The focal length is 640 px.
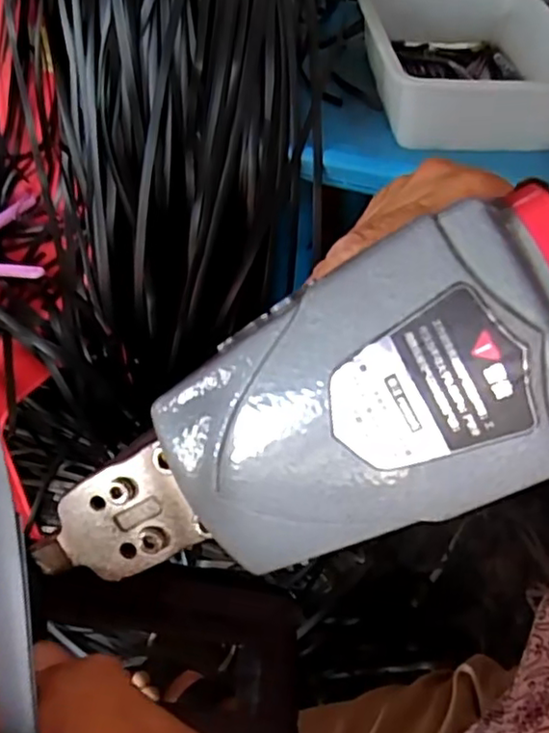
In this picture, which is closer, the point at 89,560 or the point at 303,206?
the point at 89,560

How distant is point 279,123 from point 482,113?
193 mm

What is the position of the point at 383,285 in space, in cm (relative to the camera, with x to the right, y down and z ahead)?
(2.2, -1.6, 12.6)

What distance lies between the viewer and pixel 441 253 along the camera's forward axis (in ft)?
0.402

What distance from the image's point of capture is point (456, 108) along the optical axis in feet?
1.907

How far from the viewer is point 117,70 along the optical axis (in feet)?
1.918

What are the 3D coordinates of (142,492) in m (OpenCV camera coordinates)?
(-0.036, 0.034, 0.173)

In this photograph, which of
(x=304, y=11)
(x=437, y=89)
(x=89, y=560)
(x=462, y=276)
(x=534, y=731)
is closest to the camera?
(x=462, y=276)

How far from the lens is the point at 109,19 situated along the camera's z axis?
1.855 ft

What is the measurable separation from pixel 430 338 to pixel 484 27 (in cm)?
82.5

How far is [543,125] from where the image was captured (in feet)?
2.015

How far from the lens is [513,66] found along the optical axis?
72.9 cm

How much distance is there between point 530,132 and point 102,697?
0.639 m

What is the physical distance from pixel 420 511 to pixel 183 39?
0.578 meters

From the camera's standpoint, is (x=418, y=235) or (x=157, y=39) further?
(x=157, y=39)

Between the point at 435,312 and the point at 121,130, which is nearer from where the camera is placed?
the point at 435,312

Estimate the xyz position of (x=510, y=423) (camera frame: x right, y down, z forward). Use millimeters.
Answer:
(47, 11, 125)

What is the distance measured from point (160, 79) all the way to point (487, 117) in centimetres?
31.0

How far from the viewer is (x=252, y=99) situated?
0.616 meters

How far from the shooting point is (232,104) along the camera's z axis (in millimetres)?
622

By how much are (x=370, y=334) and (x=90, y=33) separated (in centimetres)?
56.7

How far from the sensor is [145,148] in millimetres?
621

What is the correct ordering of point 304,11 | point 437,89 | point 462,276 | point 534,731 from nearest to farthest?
point 462,276, point 534,731, point 437,89, point 304,11
